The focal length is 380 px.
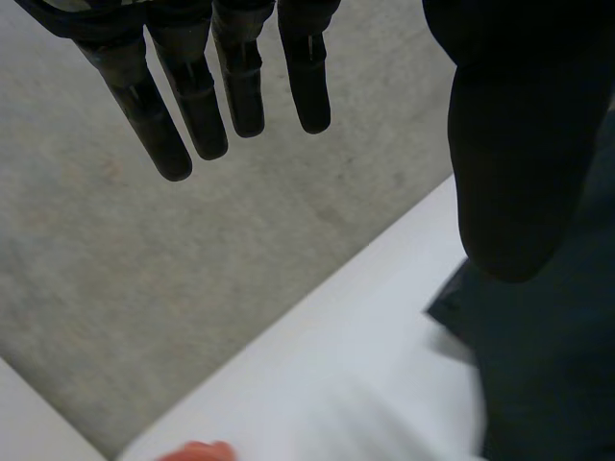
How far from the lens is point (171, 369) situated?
2.291ft

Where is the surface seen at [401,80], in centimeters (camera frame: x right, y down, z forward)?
(20.1, -33.4, 81.5)

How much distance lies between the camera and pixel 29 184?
618 mm

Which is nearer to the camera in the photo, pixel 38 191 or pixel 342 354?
pixel 342 354

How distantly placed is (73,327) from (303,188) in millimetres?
482

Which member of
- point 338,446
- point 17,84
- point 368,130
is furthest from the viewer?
point 368,130

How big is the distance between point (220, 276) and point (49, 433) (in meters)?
0.357

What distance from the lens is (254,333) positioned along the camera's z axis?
741 millimetres

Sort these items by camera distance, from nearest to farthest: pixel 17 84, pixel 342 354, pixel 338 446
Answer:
1. pixel 338 446
2. pixel 342 354
3. pixel 17 84

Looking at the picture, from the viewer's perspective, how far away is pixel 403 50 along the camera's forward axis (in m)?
0.814

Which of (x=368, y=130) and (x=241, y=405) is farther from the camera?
(x=368, y=130)

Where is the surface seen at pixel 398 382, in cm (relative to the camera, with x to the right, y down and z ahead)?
(9.2, 15.3, 38.5)

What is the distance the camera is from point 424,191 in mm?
845

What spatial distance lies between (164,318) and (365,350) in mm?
403

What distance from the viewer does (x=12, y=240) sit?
61.4 centimetres

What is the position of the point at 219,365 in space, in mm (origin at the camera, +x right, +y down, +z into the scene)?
(-170, 253, 722)

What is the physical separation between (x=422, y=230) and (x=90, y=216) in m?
0.584

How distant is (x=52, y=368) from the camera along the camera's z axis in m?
0.639

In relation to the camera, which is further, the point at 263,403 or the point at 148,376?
the point at 148,376

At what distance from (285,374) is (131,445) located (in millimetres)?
363

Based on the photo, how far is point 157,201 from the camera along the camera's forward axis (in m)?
0.678

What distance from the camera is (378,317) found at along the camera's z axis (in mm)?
518

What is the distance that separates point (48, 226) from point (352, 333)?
53.1cm
